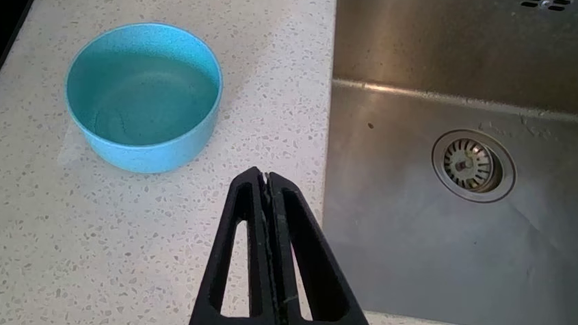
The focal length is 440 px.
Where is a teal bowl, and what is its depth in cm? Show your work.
Location: (143, 79)
Edge pixels: (126, 170), (156, 23)
Size in the image = √((156 - 126)² + (170 - 23)²) = 150 px
True size ≈ 11.1 cm
Distance from the camera = focal length × true size / size in the image = 440 × 11.1 / 150 = 32.6 cm
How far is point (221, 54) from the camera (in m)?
0.37
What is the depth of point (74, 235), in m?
0.31
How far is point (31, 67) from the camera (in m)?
0.37
